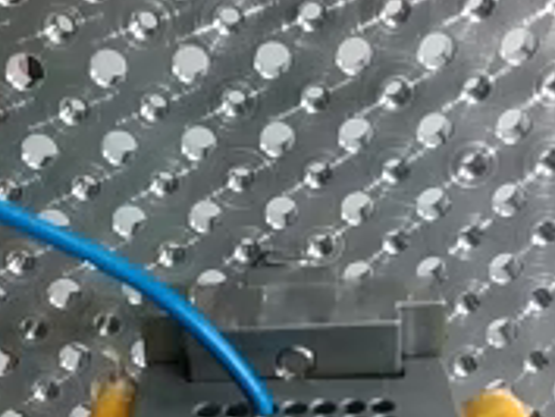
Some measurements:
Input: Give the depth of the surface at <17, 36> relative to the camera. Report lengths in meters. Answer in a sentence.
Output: Its depth is about 0.231 metres.
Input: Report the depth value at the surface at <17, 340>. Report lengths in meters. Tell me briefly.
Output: Estimated at 0.260 metres.
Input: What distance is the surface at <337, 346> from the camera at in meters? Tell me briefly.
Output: Around 0.116 metres.
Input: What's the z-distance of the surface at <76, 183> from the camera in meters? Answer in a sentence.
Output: Its depth is about 0.246 metres.
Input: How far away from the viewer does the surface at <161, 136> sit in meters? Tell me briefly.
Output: Looks like 0.240 metres.
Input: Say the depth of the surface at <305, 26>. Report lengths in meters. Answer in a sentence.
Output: It's roughly 0.231 metres from the lens.
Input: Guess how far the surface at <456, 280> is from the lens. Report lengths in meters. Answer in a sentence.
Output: The surface at <456, 280> sits about 0.257 metres away.
